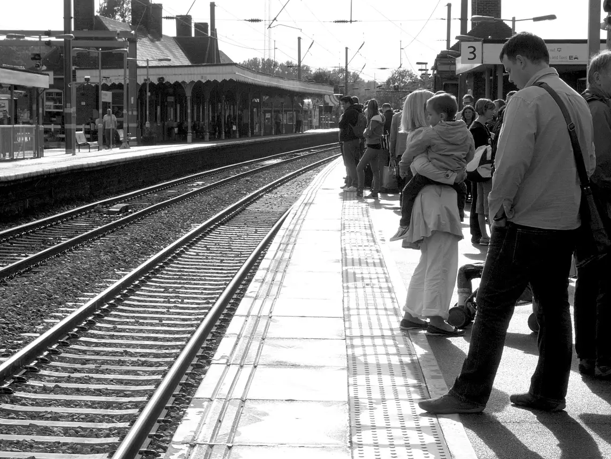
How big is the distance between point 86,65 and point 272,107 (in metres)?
17.2

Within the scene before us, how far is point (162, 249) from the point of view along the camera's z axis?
13162 mm

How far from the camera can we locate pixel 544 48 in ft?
17.0

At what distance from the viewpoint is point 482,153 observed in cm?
944

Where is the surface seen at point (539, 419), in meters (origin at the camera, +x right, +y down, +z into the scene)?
(1.21, 0.99, 5.20)

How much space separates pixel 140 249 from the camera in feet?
44.2

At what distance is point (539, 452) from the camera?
4.68 metres

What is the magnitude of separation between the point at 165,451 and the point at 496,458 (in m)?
1.55

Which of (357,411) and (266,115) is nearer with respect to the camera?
(357,411)

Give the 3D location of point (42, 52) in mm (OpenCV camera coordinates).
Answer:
(-16557, -11141, 63629)

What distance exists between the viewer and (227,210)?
18.4m

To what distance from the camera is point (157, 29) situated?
235 feet

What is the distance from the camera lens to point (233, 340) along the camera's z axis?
7.12 meters

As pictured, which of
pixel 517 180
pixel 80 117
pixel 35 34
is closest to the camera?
pixel 517 180

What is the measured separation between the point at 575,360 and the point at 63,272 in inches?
255

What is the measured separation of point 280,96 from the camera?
232 ft

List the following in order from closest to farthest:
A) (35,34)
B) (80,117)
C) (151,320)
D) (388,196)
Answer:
1. (151,320)
2. (388,196)
3. (35,34)
4. (80,117)

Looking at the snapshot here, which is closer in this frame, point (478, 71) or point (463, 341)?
point (463, 341)

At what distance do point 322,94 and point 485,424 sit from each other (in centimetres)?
7340

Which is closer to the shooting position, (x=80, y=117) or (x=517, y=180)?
(x=517, y=180)

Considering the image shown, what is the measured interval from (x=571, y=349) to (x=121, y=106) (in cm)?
4913

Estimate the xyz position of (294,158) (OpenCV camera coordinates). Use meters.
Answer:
(-0.48, -3.02, 43.17)

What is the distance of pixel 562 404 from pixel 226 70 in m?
42.3
